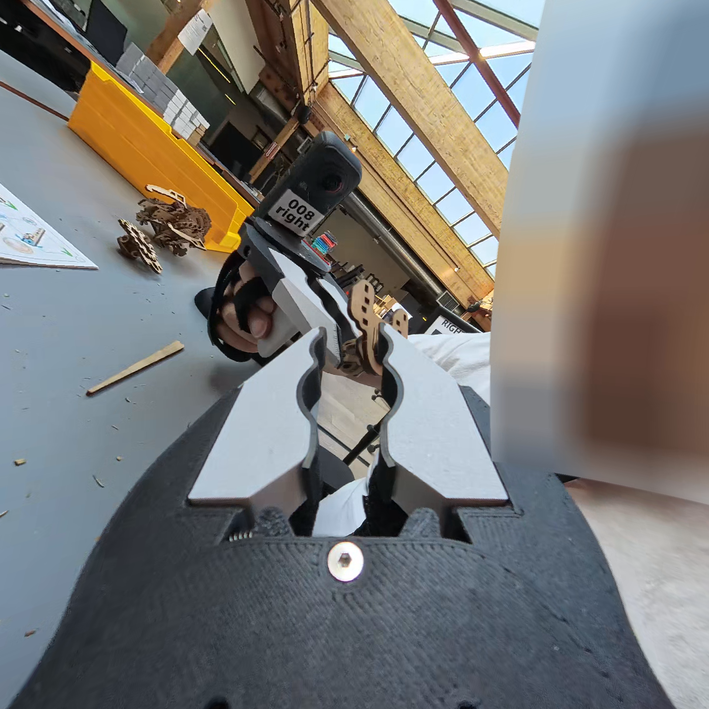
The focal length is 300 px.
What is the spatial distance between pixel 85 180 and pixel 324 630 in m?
0.537

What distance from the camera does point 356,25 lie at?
348.2 cm

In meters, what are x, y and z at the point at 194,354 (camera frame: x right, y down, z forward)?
(-0.147, 0.000, 0.273)

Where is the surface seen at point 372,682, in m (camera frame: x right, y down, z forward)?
(0.002, 0.043, 0.039)

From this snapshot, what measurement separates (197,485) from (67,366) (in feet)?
0.545

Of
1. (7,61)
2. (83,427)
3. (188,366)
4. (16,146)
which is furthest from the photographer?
(7,61)

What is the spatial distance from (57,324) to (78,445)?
9.2cm

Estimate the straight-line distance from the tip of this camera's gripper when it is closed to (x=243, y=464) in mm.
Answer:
95

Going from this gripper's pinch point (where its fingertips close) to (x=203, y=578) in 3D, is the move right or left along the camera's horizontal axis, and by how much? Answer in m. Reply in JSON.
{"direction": "left", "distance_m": 0.024}

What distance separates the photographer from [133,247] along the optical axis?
0.308 meters

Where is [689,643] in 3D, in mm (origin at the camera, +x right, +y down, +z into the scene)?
(178, 154, 158)

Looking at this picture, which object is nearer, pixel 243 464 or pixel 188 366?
pixel 243 464

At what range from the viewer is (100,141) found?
1.558 feet

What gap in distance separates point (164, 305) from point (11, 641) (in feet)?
0.851

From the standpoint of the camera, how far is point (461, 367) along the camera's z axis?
0.359 m

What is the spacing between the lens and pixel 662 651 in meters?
0.161

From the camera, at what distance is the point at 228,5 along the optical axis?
4897 millimetres

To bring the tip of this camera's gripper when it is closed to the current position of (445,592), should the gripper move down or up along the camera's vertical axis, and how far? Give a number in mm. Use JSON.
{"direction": "down", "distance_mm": 52}

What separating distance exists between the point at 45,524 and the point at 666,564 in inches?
12.85

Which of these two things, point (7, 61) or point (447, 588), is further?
point (7, 61)

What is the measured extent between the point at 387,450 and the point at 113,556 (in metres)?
0.057

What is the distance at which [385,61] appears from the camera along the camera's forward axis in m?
3.611

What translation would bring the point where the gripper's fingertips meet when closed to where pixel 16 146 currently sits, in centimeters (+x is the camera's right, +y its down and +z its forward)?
(-35.1, -20.3, 15.7)

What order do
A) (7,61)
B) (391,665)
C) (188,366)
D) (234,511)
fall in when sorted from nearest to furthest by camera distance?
(391,665) < (234,511) < (188,366) < (7,61)

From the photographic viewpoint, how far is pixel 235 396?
91mm

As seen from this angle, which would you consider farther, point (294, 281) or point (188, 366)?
point (188, 366)

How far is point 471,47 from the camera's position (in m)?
3.807
